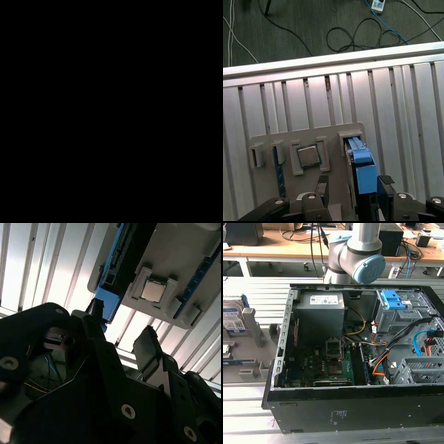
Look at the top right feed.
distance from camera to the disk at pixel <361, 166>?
Around 177 mm.
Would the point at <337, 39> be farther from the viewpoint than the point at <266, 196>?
Yes.
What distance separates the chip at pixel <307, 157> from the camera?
Around 316 mm.
